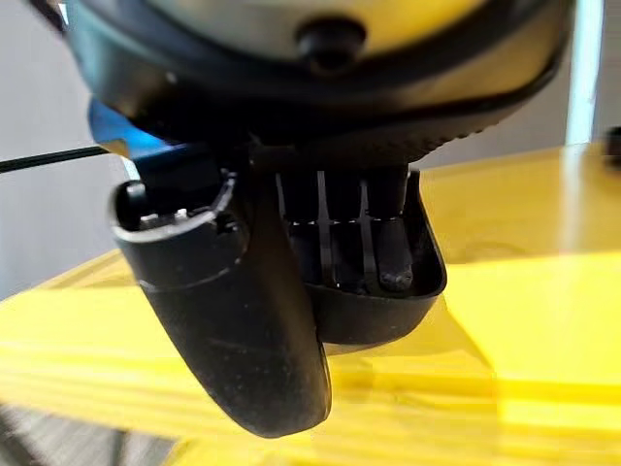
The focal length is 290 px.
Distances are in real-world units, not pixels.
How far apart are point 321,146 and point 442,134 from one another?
26mm

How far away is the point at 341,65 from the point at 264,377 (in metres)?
0.07

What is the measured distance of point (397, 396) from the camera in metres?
0.12

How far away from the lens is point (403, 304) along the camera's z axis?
0.312 feet

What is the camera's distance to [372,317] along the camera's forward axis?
9.5cm

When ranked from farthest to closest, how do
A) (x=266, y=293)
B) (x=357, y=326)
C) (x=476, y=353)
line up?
(x=476, y=353), (x=357, y=326), (x=266, y=293)

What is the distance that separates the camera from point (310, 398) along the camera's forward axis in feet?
0.28

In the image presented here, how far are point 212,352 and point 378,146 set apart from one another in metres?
0.06

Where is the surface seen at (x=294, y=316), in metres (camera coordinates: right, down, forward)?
(-0.004, 0.019, 0.073)

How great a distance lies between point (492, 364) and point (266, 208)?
127 millimetres

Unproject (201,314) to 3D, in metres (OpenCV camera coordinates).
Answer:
(-0.023, 0.015, 0.062)

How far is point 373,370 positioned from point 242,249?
10.0 centimetres

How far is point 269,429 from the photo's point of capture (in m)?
0.09

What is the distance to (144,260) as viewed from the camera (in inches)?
2.12

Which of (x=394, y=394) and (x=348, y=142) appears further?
(x=394, y=394)

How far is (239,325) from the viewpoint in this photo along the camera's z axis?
66mm

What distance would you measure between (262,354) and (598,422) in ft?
0.40

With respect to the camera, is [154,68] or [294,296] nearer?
[154,68]

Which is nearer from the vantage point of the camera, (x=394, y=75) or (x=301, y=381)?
(x=394, y=75)

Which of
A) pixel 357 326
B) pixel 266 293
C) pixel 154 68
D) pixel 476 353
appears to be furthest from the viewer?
pixel 476 353

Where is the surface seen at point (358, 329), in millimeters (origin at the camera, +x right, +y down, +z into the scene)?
(16, 29, 97)

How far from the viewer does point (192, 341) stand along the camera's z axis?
0.07 m

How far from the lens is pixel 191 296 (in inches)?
2.34
